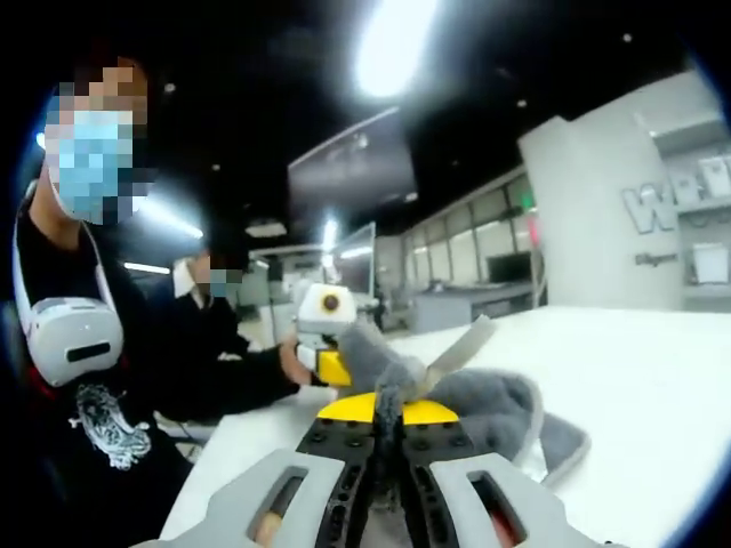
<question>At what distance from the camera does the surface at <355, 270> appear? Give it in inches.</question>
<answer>approx. 35.2 in</answer>
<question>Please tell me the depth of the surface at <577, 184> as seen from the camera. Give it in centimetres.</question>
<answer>approx. 174.6 cm</answer>
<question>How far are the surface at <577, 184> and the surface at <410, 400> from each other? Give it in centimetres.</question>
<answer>approx. 286.0 cm</answer>
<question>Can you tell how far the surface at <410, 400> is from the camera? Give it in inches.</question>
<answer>approx. 3.8 in</answer>
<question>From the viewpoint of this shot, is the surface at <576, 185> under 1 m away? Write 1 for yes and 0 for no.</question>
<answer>0</answer>
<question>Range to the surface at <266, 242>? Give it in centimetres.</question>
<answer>approx. 447.5 cm</answer>
